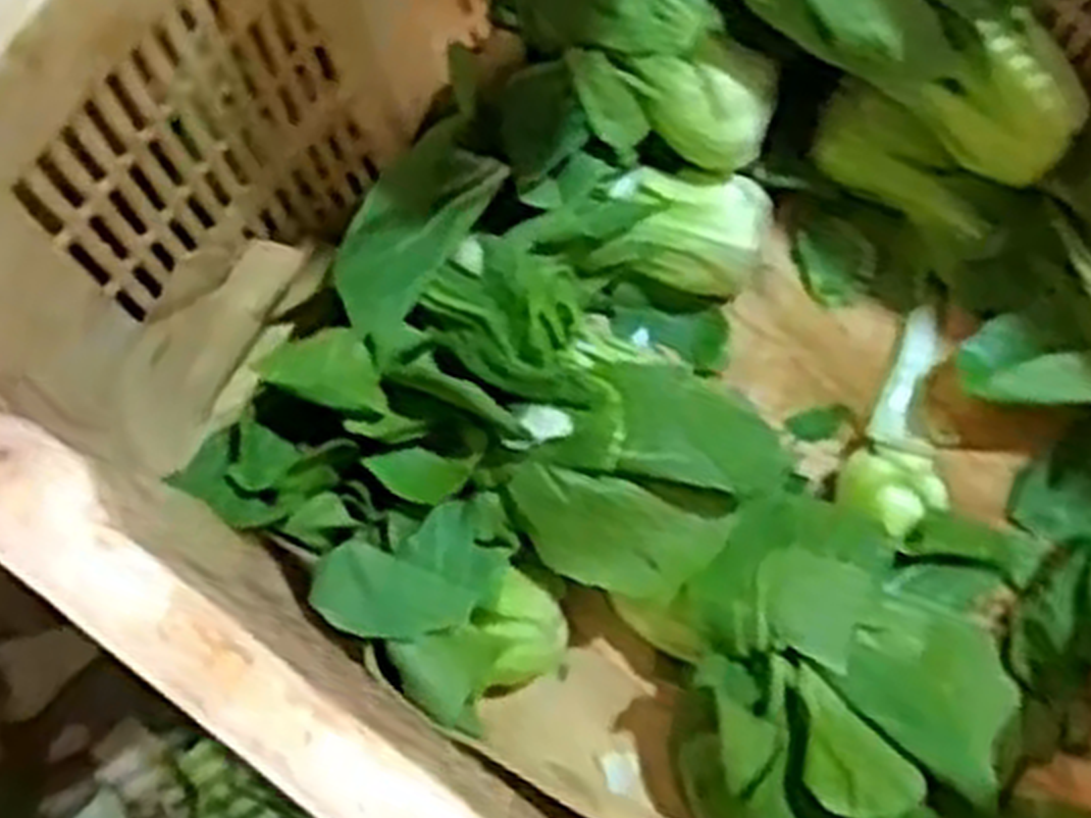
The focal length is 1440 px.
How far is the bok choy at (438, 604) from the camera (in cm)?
59.0
